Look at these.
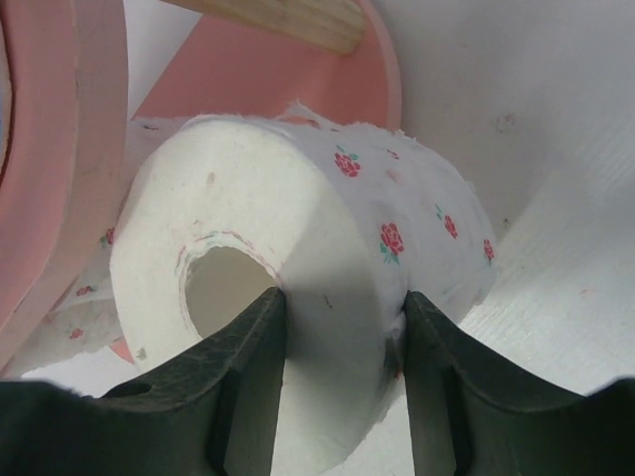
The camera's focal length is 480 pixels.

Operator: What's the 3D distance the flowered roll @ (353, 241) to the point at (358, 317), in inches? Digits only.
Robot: 0.8
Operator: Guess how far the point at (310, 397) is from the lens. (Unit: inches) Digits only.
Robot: 5.4
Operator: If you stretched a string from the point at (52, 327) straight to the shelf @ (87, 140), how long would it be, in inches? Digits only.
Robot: 9.3
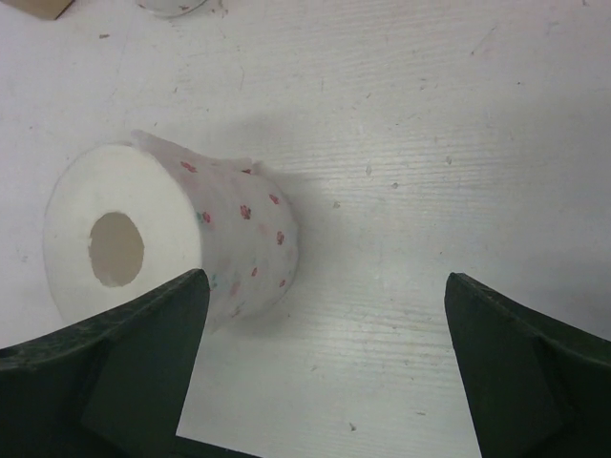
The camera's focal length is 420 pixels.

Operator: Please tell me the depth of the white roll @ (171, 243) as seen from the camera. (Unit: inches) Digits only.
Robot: 8.1
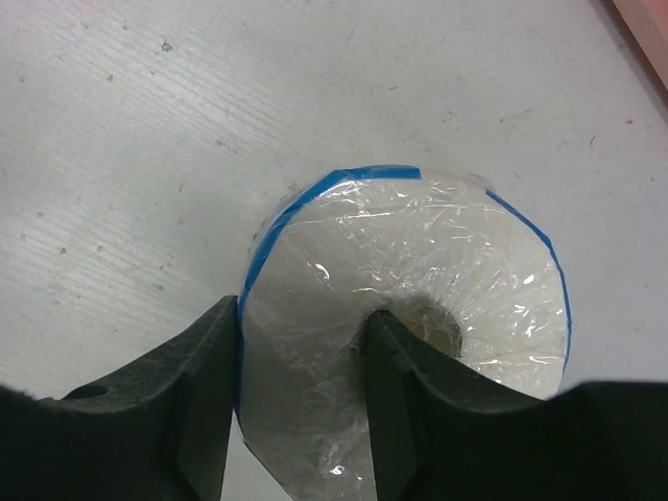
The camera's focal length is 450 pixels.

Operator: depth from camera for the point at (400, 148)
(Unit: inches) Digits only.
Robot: 10.2
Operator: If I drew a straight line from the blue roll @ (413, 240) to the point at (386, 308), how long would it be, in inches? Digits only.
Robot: 0.9
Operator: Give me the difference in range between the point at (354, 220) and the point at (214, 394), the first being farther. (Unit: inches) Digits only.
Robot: 1.4
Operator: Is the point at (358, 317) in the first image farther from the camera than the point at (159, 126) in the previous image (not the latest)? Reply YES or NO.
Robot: NO
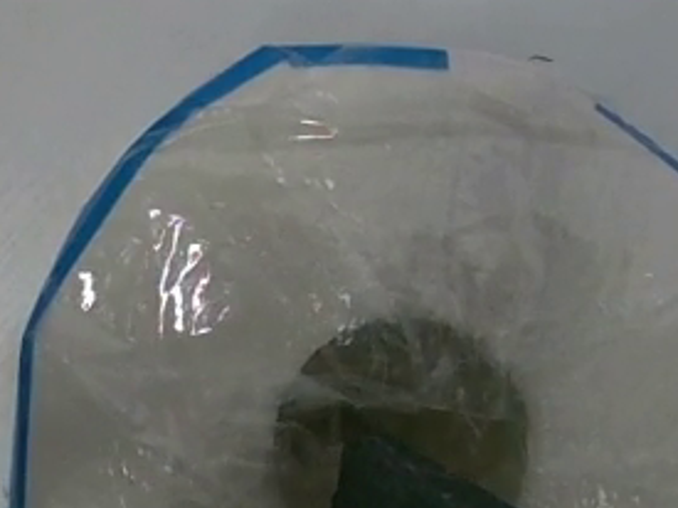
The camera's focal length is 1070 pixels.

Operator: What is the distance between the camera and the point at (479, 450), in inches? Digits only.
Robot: 5.8
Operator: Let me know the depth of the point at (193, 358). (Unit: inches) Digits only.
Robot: 5.6
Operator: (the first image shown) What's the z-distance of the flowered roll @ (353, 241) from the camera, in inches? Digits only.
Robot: 4.8
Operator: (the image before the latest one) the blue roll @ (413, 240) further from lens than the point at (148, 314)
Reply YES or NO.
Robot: NO
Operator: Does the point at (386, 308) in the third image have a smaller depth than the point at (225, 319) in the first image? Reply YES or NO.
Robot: YES
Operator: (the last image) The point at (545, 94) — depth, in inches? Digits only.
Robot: 5.9
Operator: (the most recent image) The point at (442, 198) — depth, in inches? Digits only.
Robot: 5.8
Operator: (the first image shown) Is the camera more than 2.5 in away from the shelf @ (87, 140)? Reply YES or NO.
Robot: YES
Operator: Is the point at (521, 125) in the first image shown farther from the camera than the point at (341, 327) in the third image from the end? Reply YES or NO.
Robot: NO
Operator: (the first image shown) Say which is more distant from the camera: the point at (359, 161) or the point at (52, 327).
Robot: point at (52, 327)
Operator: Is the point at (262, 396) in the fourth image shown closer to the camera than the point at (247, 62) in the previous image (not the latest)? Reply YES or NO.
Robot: YES
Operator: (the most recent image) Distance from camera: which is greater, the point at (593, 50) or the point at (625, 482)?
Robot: point at (593, 50)
